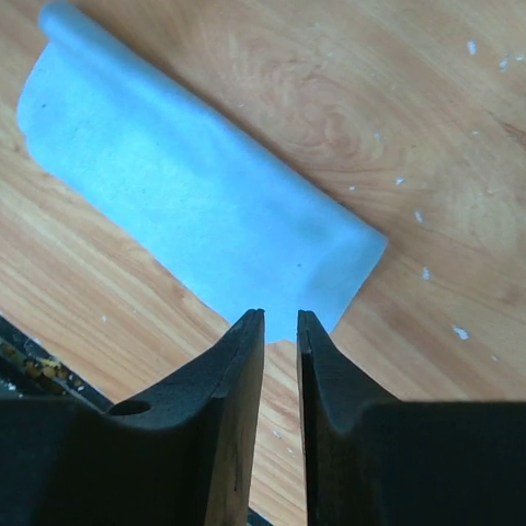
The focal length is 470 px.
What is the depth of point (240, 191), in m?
0.17
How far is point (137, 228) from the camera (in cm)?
18.8
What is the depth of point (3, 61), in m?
0.18
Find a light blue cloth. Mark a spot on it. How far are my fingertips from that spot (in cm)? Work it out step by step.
Where the fingertips would meet: at (279, 322), depth ~ 14.9 cm
Light blue cloth: at (265, 247), depth ~ 17.6 cm
Forward = object depth - fingertip depth = 17.6 - 14.9 = 2.7 cm
Right of the fingertips ~ -0.6 cm
Down from the fingertips ~ -2.4 cm
Distance = sqrt(forward**2 + right**2 + down**2) = sqrt(2.7**2 + (-0.6)**2 + (-2.4)**2) = 3.7 cm
